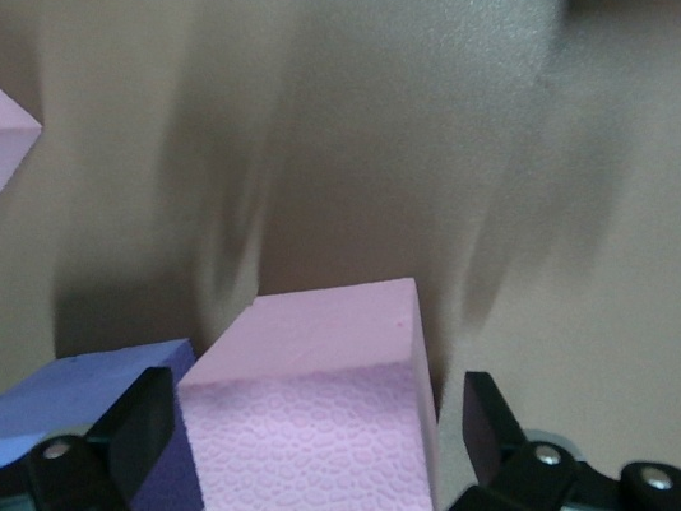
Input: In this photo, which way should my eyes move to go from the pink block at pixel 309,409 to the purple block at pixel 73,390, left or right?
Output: left
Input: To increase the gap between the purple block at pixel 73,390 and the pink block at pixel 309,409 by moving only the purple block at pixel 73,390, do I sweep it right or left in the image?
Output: left
